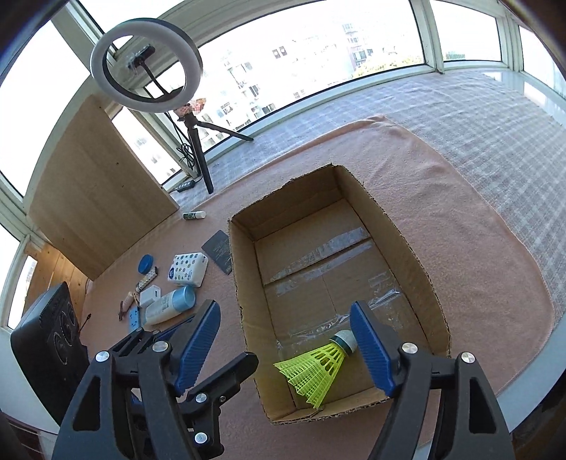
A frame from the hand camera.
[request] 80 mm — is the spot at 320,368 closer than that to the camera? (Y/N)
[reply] N
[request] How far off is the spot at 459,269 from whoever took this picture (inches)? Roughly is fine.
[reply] Roughly 8 in from the viewpoint.
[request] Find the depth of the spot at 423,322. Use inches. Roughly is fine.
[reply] 7 in, roughly.
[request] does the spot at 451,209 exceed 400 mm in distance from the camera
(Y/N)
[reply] N
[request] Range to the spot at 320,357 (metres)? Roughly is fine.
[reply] Maybe 0.18 m.
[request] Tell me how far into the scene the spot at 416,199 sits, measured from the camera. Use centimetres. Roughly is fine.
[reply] I'd say 26 cm.
